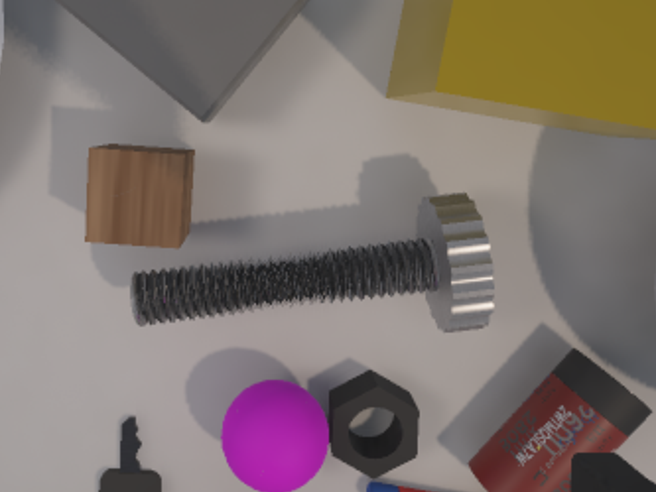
- farther from lens, the key seen at 131,489 or the ball seen at 274,435: the key
- distance from the cube seen at 138,195 to the ball seen at 274,435: 9.4 centimeters
- estimated depth of the cube seen at 138,195: 21.2 centimeters
- the bolt seen at 343,274 distance to camera: 22.6 centimeters
- the block seen at 586,32 z distance from camera: 17.6 centimeters
